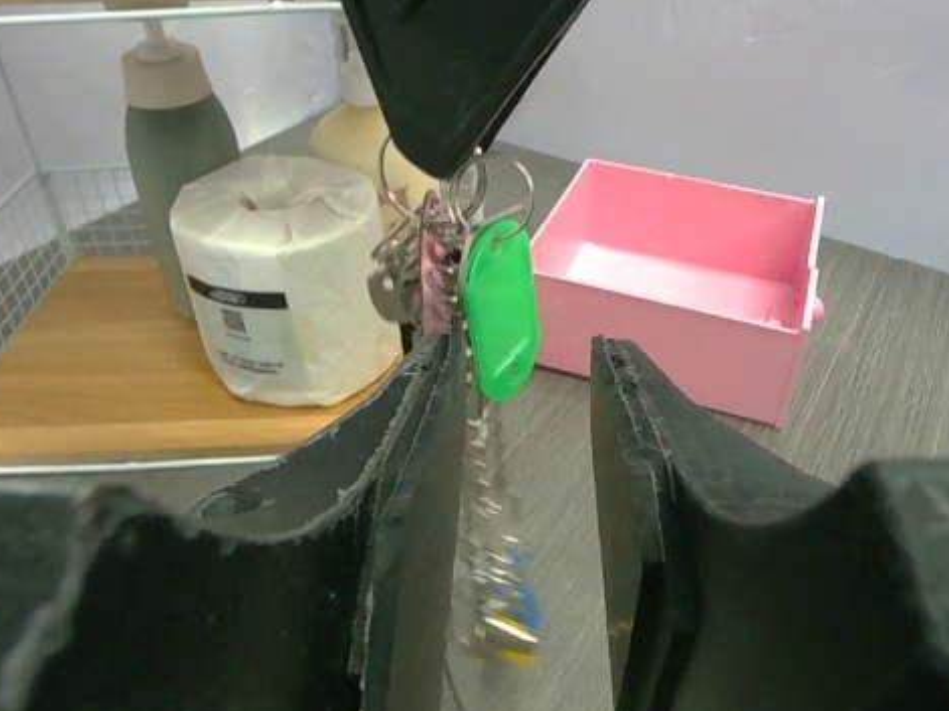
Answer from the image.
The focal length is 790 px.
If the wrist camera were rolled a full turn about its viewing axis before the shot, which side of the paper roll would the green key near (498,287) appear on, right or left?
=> right
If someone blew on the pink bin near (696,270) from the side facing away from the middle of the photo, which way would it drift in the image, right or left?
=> left
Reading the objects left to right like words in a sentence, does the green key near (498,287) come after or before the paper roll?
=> after
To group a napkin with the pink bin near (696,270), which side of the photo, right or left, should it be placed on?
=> right
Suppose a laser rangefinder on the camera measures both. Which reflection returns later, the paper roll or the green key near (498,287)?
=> the paper roll
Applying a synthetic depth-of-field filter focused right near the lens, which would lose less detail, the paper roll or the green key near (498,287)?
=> the green key
